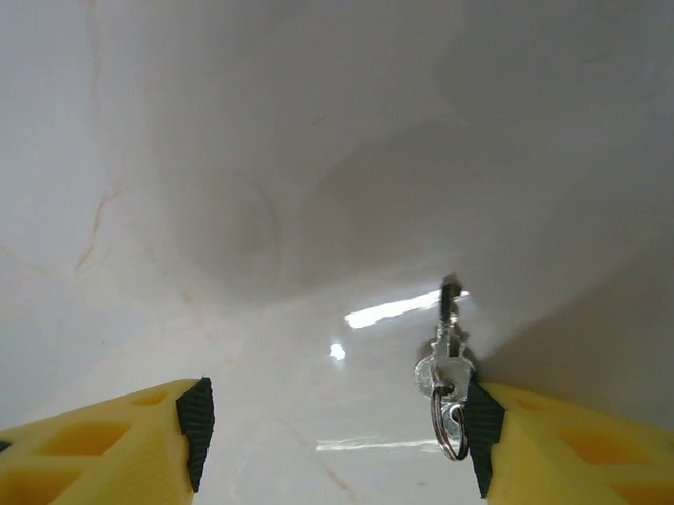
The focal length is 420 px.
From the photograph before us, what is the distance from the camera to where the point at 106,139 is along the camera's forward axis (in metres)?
0.103

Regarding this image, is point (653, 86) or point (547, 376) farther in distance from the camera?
point (547, 376)

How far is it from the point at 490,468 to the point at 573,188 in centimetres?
5.6

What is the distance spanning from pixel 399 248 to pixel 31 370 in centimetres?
19.3

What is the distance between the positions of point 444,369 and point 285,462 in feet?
0.248

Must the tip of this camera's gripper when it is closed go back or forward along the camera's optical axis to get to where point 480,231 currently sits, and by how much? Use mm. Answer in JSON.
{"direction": "back", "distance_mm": 18}

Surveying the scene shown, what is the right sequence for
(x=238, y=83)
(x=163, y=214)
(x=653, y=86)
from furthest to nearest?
1. (x=163, y=214)
2. (x=238, y=83)
3. (x=653, y=86)

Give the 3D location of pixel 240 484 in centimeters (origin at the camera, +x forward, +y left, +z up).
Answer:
(15.8, 3.6, -8.9)

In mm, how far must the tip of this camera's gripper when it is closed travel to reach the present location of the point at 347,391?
17

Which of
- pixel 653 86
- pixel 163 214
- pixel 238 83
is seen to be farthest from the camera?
pixel 163 214

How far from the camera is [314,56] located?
0.241ft

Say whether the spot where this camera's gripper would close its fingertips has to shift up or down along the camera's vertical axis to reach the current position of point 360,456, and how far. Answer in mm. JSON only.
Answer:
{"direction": "down", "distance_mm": 26}

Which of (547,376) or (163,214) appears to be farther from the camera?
(163,214)

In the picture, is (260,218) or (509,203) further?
(260,218)

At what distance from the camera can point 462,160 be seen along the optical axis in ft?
0.235

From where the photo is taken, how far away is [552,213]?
0.229 feet

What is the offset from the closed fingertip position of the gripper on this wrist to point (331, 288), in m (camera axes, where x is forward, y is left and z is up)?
(0.002, 0.002, 0.025)

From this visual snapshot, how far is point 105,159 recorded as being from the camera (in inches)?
4.20

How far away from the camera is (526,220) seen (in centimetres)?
7.2

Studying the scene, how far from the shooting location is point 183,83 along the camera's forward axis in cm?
8.7

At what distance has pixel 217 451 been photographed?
0.503 feet

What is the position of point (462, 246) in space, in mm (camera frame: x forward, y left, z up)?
(79, -24, 1)

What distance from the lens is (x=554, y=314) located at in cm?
7.8

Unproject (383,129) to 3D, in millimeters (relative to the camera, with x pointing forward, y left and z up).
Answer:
(75, -9, 22)

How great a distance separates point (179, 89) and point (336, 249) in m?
0.048

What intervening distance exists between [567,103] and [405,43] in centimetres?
2.7

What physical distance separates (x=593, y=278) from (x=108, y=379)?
16.8 cm
